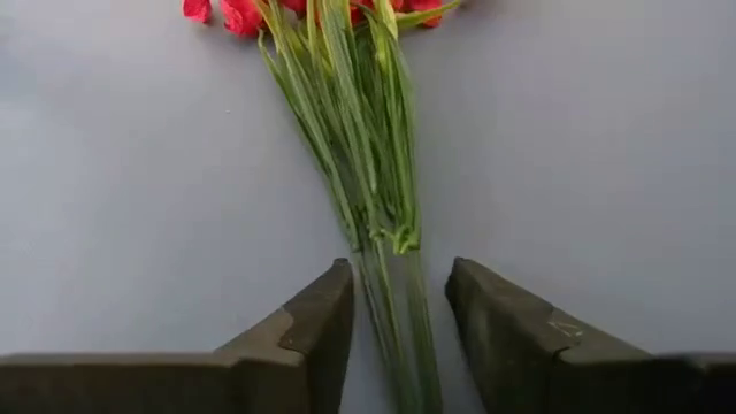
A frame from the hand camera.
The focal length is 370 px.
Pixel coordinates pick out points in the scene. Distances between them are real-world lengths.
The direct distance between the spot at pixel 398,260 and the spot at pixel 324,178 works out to 0.036 m.
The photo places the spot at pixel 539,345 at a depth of 0.061 m.
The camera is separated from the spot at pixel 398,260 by 0.106 m.
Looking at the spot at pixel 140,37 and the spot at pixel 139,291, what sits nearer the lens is the spot at pixel 139,291.
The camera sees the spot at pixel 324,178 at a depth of 0.119 m.
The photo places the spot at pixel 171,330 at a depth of 0.103 m.
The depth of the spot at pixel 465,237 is 0.106 m.
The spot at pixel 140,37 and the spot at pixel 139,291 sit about 0.121 m from each other.
